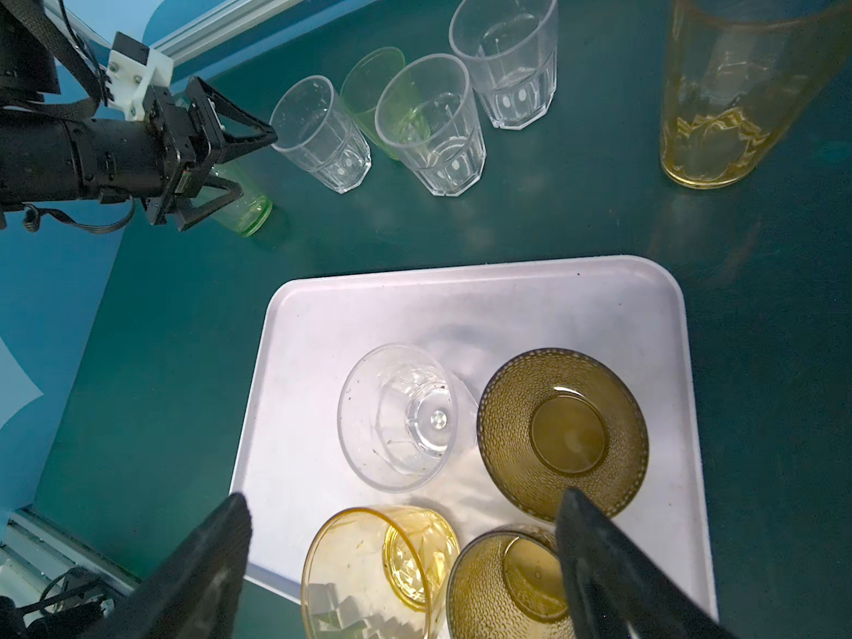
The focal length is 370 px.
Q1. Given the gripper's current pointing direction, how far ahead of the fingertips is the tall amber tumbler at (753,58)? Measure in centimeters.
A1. 14.2 centimeters

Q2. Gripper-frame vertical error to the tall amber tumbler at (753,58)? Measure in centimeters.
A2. up 11.0 centimeters

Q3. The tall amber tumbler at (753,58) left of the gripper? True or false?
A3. false

